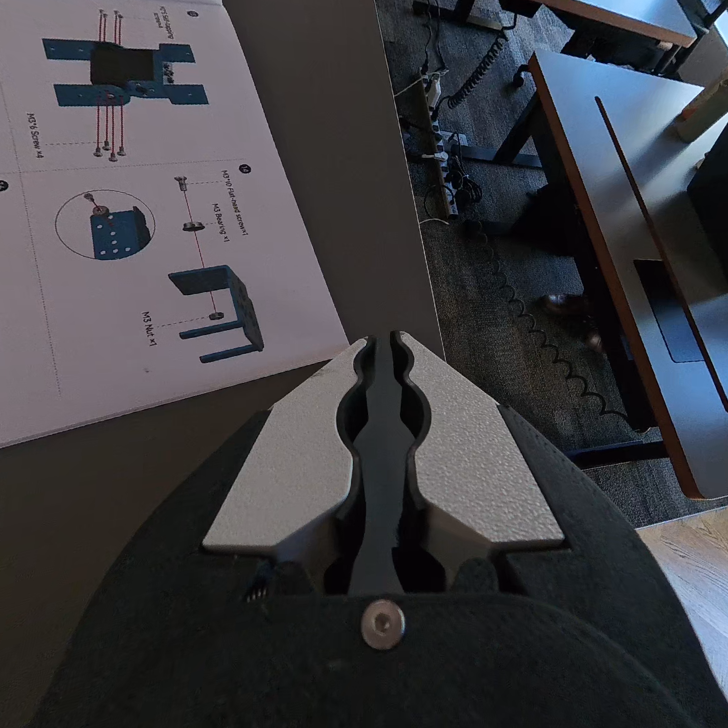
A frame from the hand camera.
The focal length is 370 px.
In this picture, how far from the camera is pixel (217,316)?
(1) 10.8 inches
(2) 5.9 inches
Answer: 2
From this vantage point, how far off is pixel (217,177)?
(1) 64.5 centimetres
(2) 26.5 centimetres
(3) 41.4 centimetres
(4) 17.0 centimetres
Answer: 4
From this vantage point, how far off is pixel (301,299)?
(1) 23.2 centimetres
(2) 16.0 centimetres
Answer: 2
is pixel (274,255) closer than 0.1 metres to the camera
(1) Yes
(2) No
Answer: 2
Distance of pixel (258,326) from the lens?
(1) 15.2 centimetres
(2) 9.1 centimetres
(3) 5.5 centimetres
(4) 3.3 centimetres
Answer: 1
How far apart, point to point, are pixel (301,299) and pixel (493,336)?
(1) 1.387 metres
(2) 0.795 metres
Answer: 1
